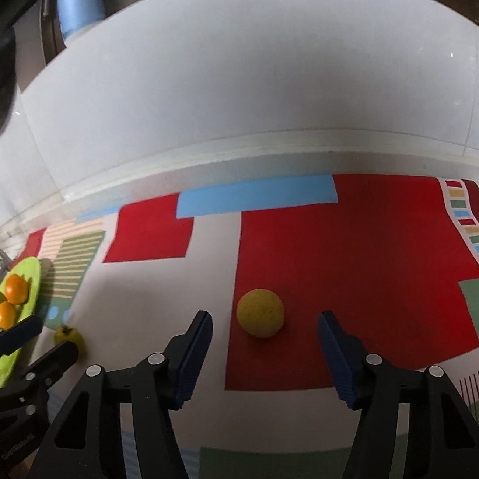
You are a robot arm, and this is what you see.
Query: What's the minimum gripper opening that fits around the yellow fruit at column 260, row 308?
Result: About 2.8 centimeters.
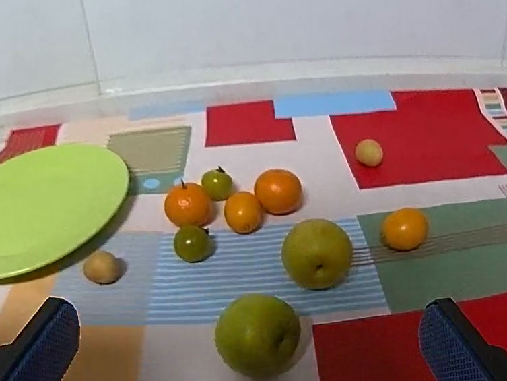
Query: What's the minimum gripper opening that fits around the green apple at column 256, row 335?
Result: About 4.8 centimeters.
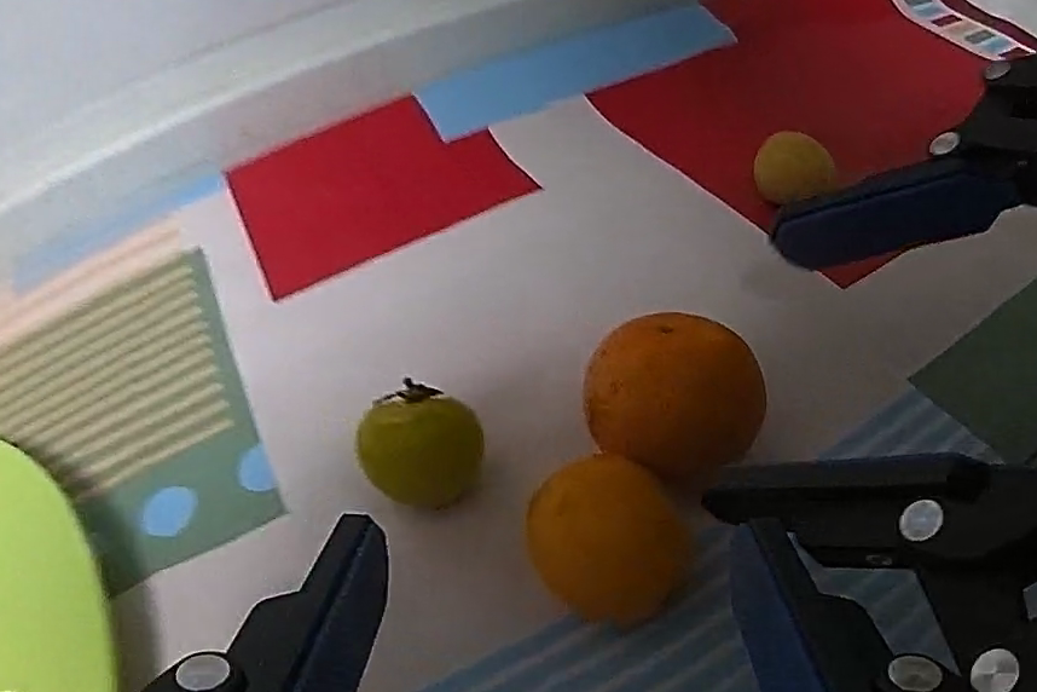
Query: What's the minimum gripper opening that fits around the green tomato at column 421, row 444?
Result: About 3.0 centimeters.
